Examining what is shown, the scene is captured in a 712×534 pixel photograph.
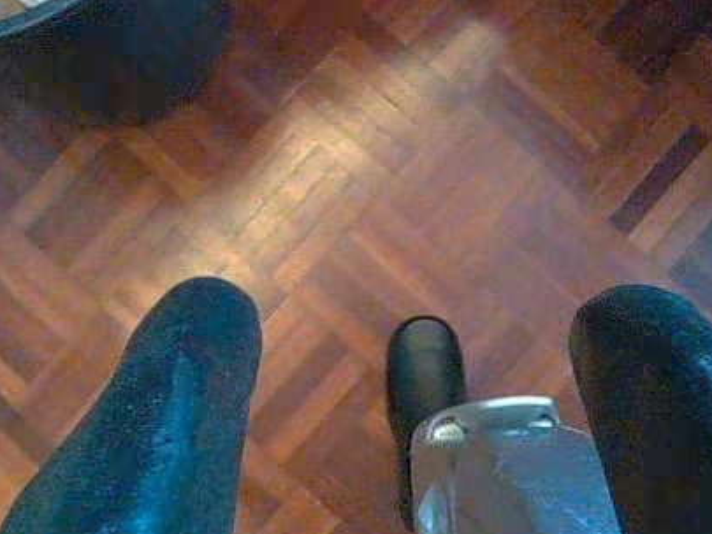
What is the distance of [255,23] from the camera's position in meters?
0.670

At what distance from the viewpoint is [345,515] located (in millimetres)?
638

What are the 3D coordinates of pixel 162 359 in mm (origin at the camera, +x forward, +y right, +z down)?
(75, -20, 10)

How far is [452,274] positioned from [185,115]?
28.8cm

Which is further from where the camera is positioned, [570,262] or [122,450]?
[570,262]

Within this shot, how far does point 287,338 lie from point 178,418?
0.587 metres

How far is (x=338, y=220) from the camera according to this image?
0.655 m

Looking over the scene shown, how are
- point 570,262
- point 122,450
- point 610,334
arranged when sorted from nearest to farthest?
1. point 122,450
2. point 610,334
3. point 570,262

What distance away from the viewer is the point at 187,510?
0.062 metres

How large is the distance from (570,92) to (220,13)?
0.322 meters

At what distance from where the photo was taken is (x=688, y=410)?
0.071m

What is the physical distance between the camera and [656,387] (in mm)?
79

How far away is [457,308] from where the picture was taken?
2.123 ft

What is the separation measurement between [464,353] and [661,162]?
10.02 inches

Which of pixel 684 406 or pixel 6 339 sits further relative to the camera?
pixel 6 339

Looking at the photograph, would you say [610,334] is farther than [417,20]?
No

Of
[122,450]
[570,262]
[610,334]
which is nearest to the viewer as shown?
[122,450]

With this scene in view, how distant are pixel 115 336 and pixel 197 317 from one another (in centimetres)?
60.6

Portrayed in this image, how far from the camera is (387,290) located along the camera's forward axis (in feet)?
2.130

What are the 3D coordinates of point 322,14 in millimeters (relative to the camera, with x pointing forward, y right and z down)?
(669, -31, -235)

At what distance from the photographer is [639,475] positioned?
0.272 ft

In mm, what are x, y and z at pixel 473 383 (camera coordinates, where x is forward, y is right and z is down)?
(644, 107, 107)

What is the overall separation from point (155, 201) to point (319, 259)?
160mm
